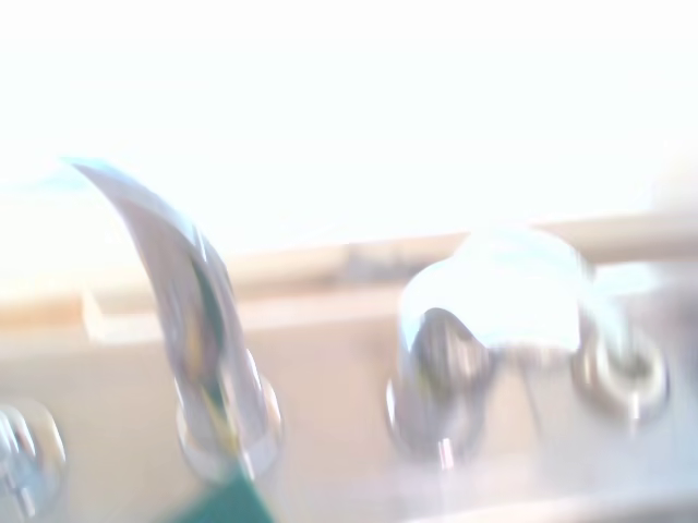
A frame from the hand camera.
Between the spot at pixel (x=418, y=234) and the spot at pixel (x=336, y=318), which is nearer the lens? the spot at pixel (x=336, y=318)
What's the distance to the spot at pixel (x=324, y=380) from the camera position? approximately 342mm
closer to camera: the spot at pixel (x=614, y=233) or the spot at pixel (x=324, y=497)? the spot at pixel (x=324, y=497)
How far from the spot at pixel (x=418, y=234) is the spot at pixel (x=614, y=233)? approximately 163mm
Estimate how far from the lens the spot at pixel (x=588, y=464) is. approximately 327mm
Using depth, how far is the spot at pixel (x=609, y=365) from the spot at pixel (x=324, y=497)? approximately 159mm
